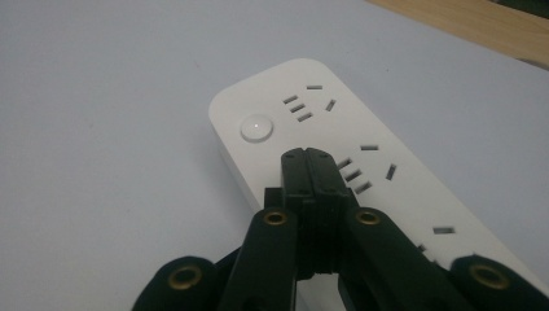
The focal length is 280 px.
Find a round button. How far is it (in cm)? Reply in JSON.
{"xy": [257, 127], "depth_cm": 12.7}
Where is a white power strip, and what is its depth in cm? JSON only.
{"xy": [363, 175], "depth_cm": 11.4}
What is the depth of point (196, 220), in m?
0.140
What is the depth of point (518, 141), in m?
0.157
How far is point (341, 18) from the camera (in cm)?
22.0
